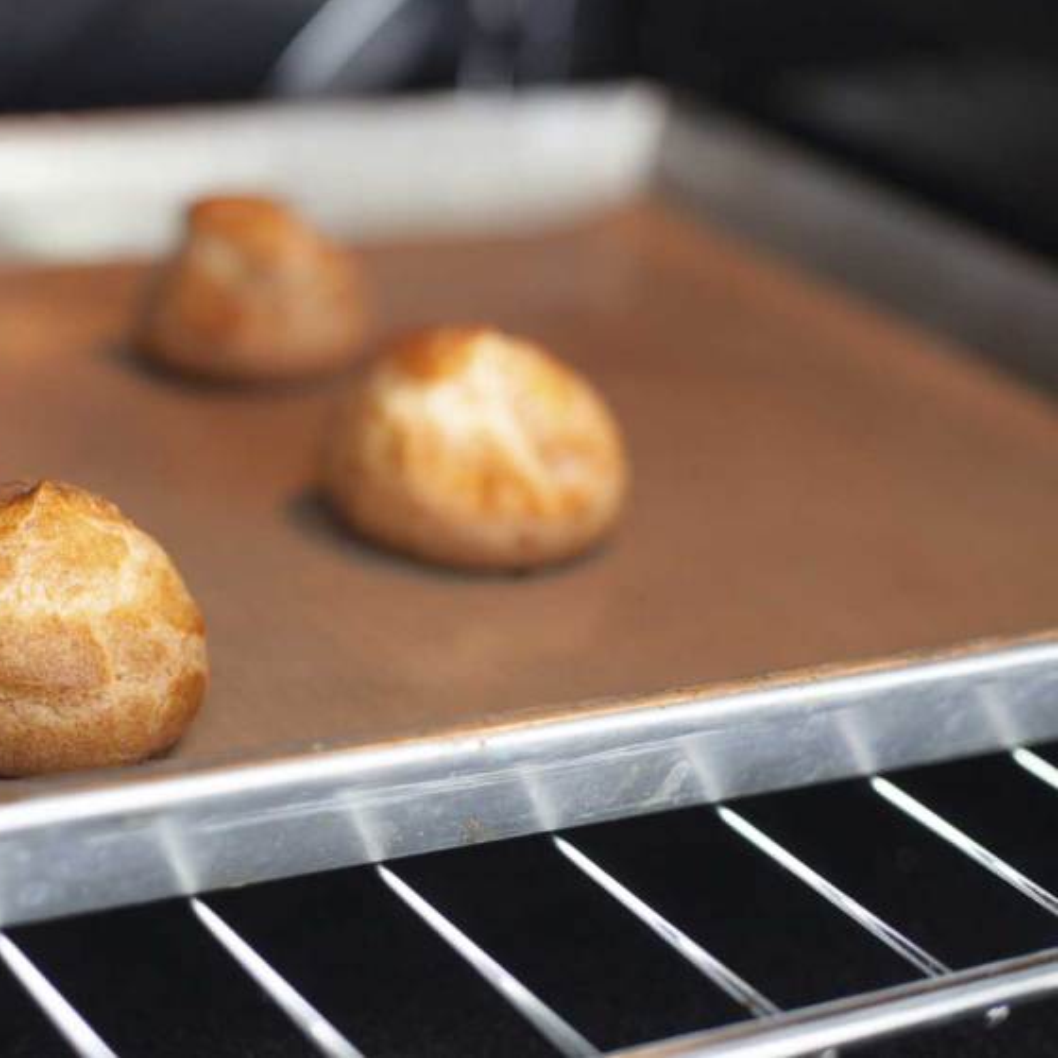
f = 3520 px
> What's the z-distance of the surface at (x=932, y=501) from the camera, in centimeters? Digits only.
68.6
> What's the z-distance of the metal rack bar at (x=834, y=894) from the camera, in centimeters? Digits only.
51.5
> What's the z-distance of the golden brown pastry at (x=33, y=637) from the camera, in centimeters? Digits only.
55.9
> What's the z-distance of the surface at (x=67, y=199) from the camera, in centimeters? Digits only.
78.5
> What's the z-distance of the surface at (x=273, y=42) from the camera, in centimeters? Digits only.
82.8
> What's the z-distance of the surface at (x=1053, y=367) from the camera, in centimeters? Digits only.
74.4
